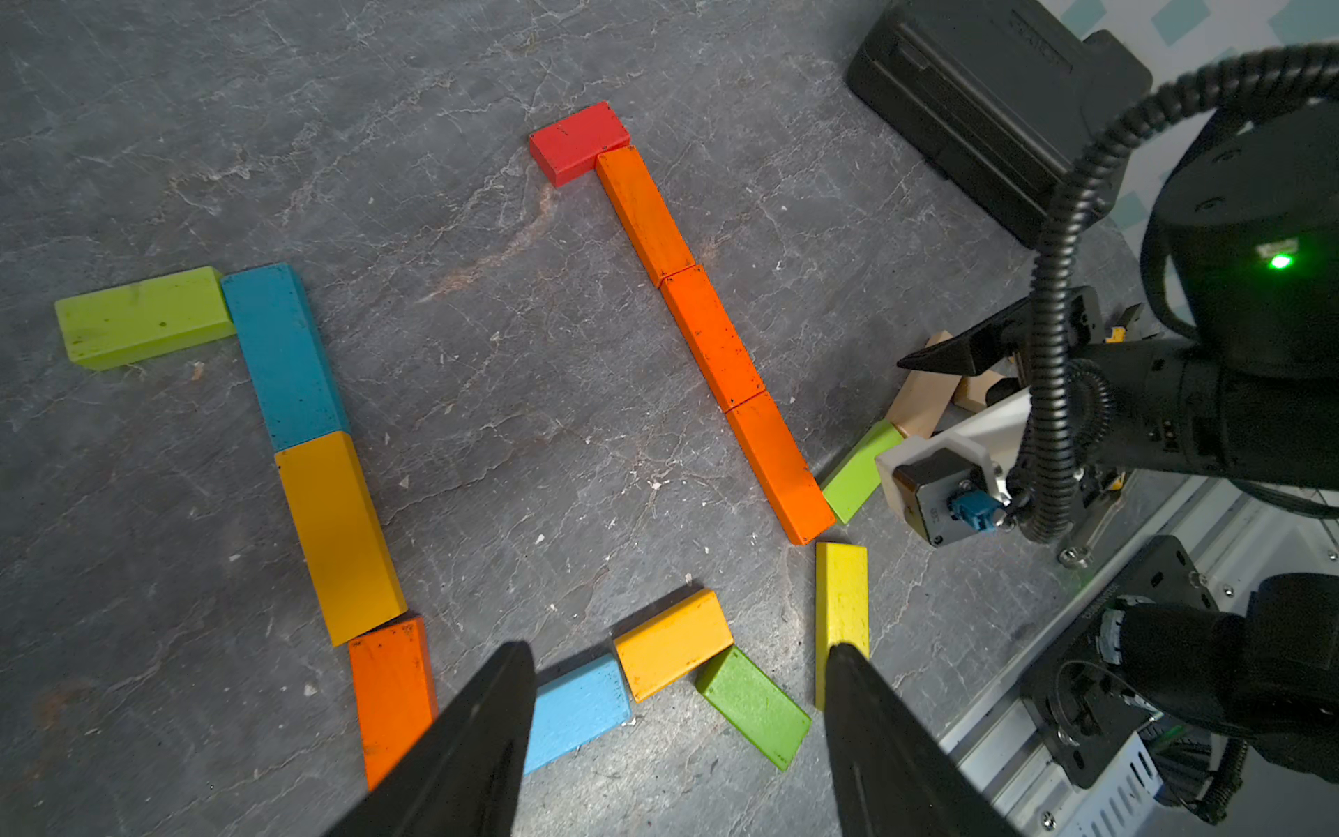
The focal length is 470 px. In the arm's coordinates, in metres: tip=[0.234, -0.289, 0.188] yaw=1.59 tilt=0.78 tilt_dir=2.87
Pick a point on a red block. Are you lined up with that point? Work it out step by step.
Red block: pixel (574, 141)
Spot straight below the gripper: (588, 593)
Error right in the image ≈ -0.023 m
Error up in the image ≈ 0.260 m
Image right, in the arm's axes = (cos(yaw), sin(yaw)) = (cos(1.59), sin(1.59)) = (-0.019, 1.000)
Image up, in the arm's axes = (-sin(yaw), cos(yaw)) = (-1.000, -0.019)
Move = error right × image right + error up × image up = -0.023 × (-0.019, 1.000) + 0.260 × (-1.000, -0.019) = (-0.260, -0.028) m
New position = tip + move = (0.234, -0.289) + (-0.260, -0.028) = (-0.026, -0.317) m
Distance to move = √((-0.260)² + (-0.028)²) = 0.262 m
Lined up (within 0.02 m)? 0.262 ≥ 0.02, so no
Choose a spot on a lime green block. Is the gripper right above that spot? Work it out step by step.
Lime green block: pixel (127, 323)
Spot straight below the gripper: (588, 593)
Error right in the image ≈ -0.220 m
Error up in the image ≈ 0.117 m
Image right, in the arm's axes = (cos(yaw), sin(yaw)) = (cos(1.59), sin(1.59)) = (-0.019, 1.000)
Image up, in the arm's axes = (-sin(yaw), cos(yaw)) = (-1.000, -0.019)
Move = error right × image right + error up × image up = -0.220 × (-0.019, 1.000) + 0.117 × (-1.000, -0.019) = (-0.113, -0.222) m
New position = tip + move = (0.234, -0.289) + (-0.113, -0.222) = (0.121, -0.511) m
Distance to move = √((-0.113)² + (-0.222)²) = 0.249 m
Lined up (within 0.02 m)? 0.249 ≥ 0.02, so no
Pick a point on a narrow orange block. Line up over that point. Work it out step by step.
Narrow orange block: pixel (388, 655)
Spot straight below the gripper: (588, 593)
Error right in the image ≈ -0.092 m
Error up in the image ≈ -0.022 m
Image right, in the arm's axes = (cos(yaw), sin(yaw)) = (cos(1.59), sin(1.59)) = (-0.019, 1.000)
Image up, in the arm's axes = (-sin(yaw), cos(yaw)) = (-1.000, -0.019)
Move = error right × image right + error up × image up = -0.092 × (-0.019, 1.000) + (-0.022) × (-1.000, -0.019) = (0.024, -0.092) m
New position = tip + move = (0.234, -0.289) + (0.024, -0.092) = (0.258, -0.381) m
Distance to move = √(0.024² + (-0.092)²) = 0.095 m
Lined up already (within 0.02 m)? 0.095 ≥ 0.02, so no
